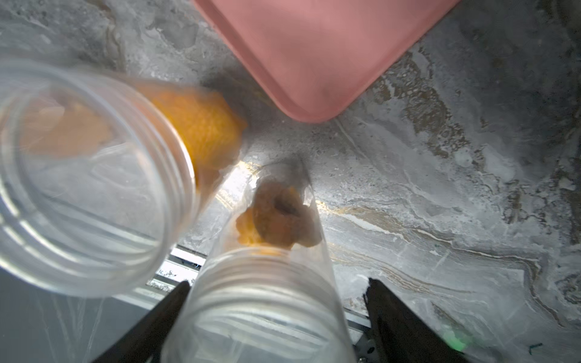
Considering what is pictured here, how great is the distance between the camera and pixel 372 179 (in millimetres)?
177

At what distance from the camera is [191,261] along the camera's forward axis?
0.693 ft

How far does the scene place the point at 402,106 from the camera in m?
0.16

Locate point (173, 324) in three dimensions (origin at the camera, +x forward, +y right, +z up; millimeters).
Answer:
(75, -40, -51)

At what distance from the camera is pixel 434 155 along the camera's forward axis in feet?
0.55

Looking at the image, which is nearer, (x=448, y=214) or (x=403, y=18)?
(x=403, y=18)

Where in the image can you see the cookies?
(278, 220)

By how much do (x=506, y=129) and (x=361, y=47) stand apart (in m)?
0.13

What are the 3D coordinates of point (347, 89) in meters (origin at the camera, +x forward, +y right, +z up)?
(0.153, 0.050, 0.061)

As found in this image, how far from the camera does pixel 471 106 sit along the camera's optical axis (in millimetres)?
156

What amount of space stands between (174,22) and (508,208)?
12.17 inches

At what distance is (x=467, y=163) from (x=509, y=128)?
0.04 m

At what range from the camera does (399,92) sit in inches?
6.11

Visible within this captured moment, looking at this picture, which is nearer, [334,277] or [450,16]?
[450,16]

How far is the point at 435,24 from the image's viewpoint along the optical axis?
14.1 cm

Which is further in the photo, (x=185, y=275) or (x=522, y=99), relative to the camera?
(x=185, y=275)

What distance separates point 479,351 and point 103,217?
1.409 ft

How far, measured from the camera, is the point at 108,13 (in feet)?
0.48
